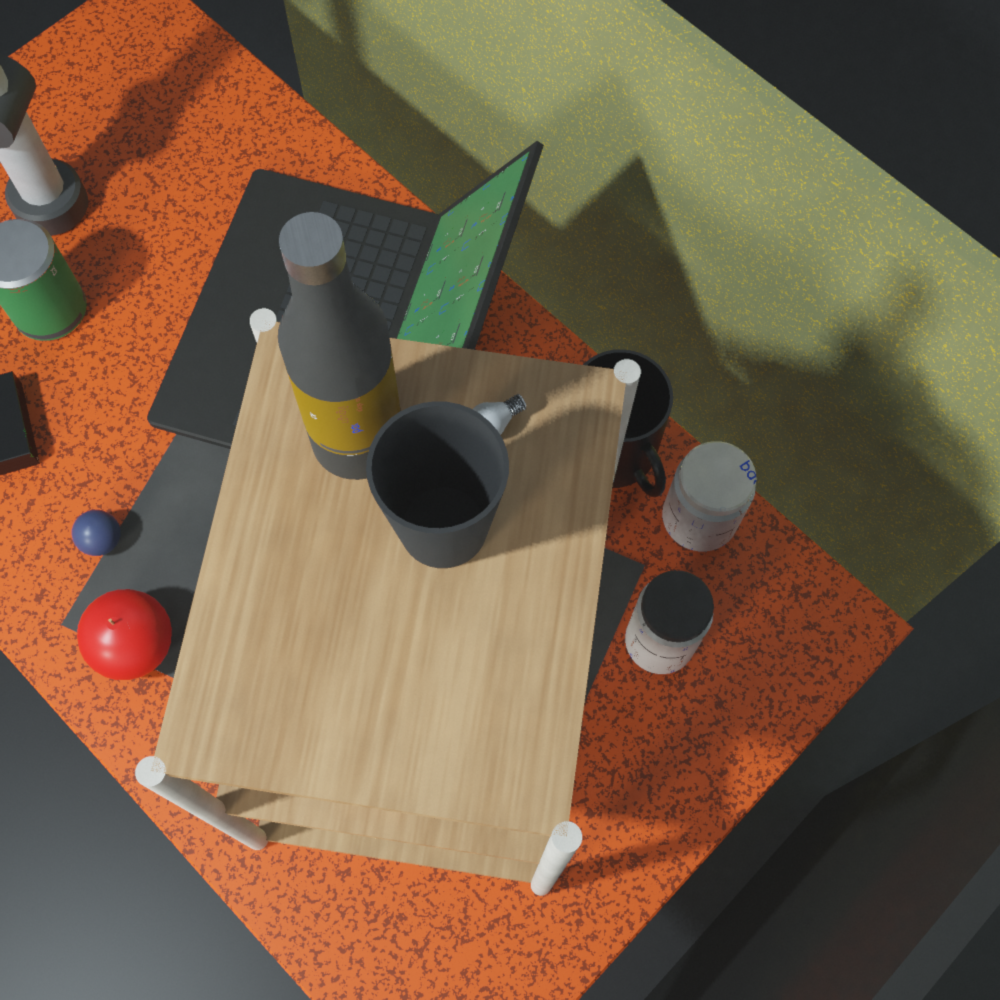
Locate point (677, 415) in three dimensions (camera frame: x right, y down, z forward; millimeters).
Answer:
(233, -111, 1658)

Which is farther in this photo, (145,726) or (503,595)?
(145,726)

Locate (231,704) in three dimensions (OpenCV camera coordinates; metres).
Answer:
(-0.159, 0.121, 0.752)

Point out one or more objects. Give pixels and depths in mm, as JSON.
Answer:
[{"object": "bottle", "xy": [334, 348], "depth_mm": 657}, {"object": "jar", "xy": [669, 621], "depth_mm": 1032}]

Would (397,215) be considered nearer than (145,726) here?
No

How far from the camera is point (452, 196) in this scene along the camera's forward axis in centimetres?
170.6

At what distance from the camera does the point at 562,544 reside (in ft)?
2.591

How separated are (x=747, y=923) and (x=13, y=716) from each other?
1044 mm

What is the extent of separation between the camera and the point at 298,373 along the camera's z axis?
0.676m

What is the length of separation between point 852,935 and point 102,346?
2.848ft

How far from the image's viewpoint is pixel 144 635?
1.080 meters

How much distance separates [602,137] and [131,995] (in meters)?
1.226

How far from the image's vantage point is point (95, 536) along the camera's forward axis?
3.735 feet

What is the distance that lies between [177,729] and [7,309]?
61.9 centimetres

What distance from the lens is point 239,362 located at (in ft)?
4.045

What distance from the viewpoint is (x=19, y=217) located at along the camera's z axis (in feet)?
4.172

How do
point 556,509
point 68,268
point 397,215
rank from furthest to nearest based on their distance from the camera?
point 397,215
point 68,268
point 556,509

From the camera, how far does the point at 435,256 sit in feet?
4.080
